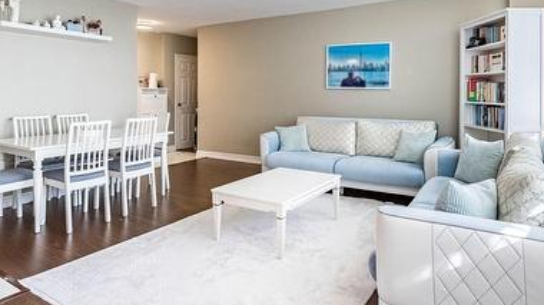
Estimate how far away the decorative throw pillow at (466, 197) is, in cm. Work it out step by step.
Endpoints: (437, 199), (497, 199)
Physical size ≈ 28.7 cm
Apparent size = 497 − 437 = 60 px
Focal length ≈ 370 px
Depth = focal length × physical size / apparent size = 370 × 28.7 / 60 = 177.0 cm
